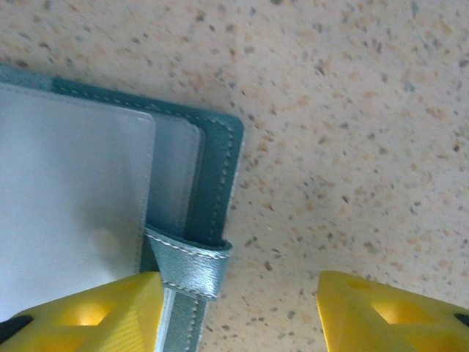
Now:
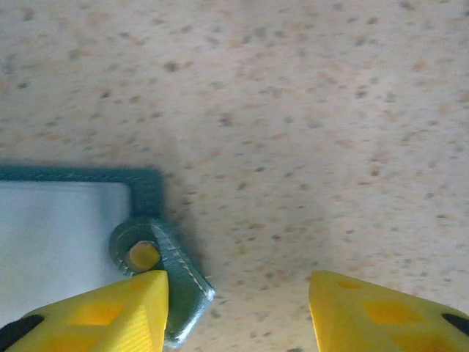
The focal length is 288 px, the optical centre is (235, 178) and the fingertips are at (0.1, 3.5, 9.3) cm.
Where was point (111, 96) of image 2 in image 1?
[205, 21]
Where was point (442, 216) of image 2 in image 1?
out of view
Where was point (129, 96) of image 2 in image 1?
[224, 24]
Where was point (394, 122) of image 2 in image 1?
out of view
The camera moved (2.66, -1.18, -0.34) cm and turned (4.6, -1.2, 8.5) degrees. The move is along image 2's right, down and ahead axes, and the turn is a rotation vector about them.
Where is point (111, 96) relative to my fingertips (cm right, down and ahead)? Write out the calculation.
Same point in image 1: (205, 21)
Lens distortion: small
Without the rotation = (205, 21) rotated by (-4.6, 1.2, -8.5) degrees = (192, 55)
Parallax in x = 192 − 111 = 81 px
Pixels from centre = 192 − 235 = -43 px
Depth = (focal length × move right − pixels from centre × move ahead) ÷ parallax = (288 × 2.66 − (-43) × (-0.34)) ÷ 81 = (766.08 − 14.62) ÷ 81 = 751.46 ÷ 81 = 9.3 cm
Right of the camera = (x − centre x) × depth ÷ focal length = (111 − 235) × 9.3 ÷ 288 = -4.0 cm
Down from the camera = (y − centre y) × depth ÷ focal length = (96 − 178) × 9.3 ÷ 288 = -2.6 cm
Offset = (right, down, depth) − fingertips = (-4.0, -2.6, 9.3) − (0.1, 3.5, 9.3) = (-4.1, -6.1, 0.0) cm
If I closed now, would that point be between the fingertips? no
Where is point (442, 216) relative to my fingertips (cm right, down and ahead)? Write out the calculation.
Same point in image 1: out of view, so can't triangulate
Depth ≈ 10.2 cm
Right of the camera ≈ 7.5 cm
Down from the camera ≈ 1.4 cm
Offset = (right, down, depth) − fingertips = (7.5, 1.4, 10.2) − (0.1, 3.5, 9.3) = (7.4, -2.1, 0.9) cm
If I closed now, would that point be between the fingertips? no
